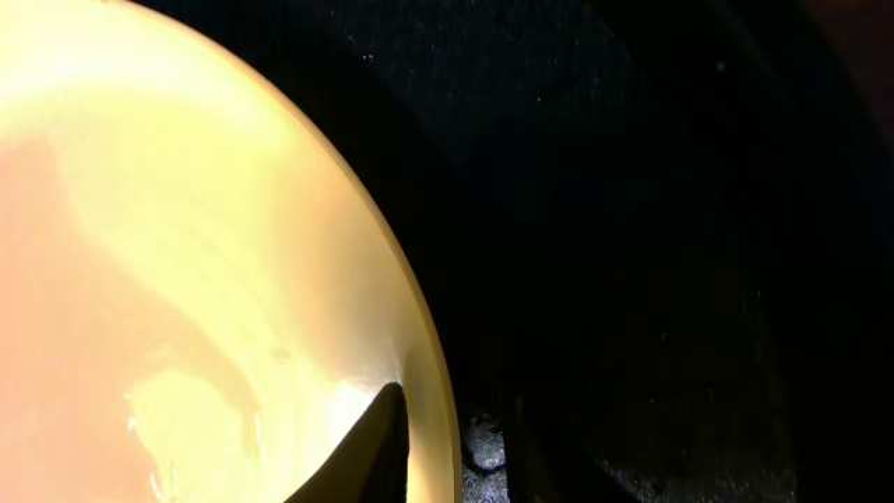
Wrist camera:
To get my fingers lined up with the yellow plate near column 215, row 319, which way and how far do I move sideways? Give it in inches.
2.2 inches to the left.
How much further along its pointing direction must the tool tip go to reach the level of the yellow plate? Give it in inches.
0.8 inches.
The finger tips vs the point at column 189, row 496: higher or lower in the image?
Higher.
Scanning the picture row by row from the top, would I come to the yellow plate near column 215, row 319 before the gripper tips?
Yes.
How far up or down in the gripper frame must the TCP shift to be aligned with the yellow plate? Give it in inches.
0.4 inches up.
